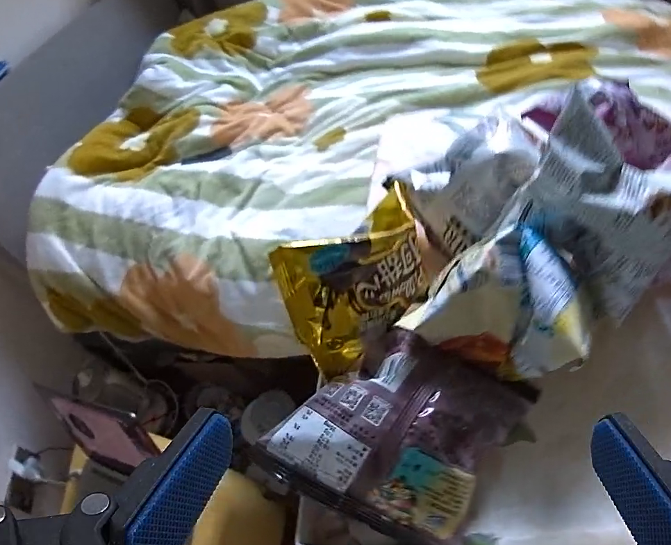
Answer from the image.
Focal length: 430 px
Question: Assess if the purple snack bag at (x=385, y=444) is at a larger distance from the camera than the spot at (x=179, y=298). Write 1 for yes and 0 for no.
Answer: 0

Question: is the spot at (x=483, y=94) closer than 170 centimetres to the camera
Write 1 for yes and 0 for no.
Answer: 1

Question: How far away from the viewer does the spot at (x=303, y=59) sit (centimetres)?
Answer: Approximately 100.5 centimetres.

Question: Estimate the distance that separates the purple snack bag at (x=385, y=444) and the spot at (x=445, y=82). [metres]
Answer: Approximately 0.783 metres.

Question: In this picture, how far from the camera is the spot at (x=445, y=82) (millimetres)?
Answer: Approximately 790 millimetres.

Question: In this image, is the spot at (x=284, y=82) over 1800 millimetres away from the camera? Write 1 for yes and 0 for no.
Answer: 0

